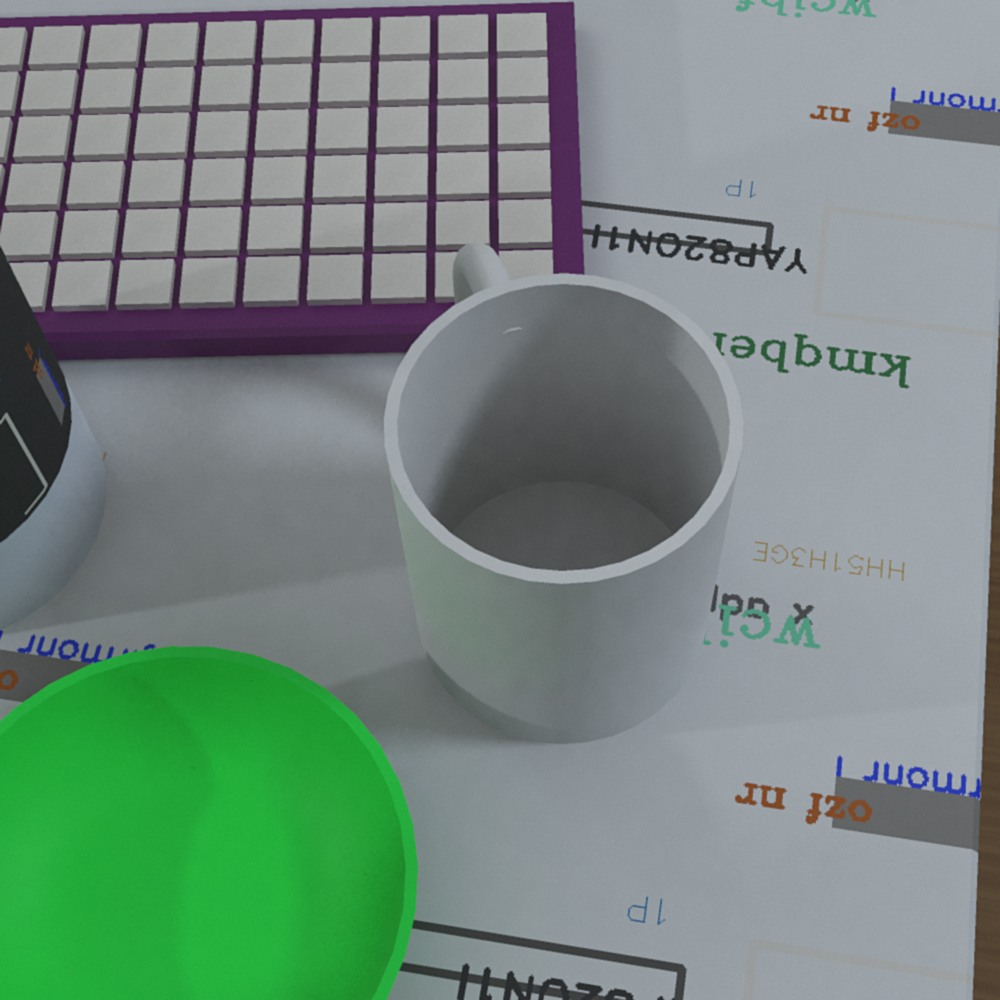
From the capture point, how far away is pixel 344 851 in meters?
0.423

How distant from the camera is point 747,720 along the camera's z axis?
0.446 meters

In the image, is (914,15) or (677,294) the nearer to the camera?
(677,294)

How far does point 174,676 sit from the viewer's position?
432 mm

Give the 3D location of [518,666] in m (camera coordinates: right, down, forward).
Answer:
(0.004, 0.040, 0.401)

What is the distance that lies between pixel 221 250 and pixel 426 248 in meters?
0.062

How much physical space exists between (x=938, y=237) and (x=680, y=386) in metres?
0.155

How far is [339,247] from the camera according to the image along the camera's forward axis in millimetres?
503

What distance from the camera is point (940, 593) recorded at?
462 mm

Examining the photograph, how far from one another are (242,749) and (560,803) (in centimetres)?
8.4

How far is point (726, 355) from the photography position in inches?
19.70

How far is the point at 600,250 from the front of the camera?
1.706 feet

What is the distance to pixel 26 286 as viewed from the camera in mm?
499

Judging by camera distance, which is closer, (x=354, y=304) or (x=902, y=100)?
(x=354, y=304)

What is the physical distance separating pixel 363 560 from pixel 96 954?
0.127 metres

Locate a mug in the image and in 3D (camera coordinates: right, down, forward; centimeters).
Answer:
(561, 481), at (1.8, -0.5, 47.7)

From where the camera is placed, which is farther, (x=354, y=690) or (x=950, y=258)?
(x=950, y=258)

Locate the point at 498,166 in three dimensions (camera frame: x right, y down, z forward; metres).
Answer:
(0.000, -0.103, 0.515)
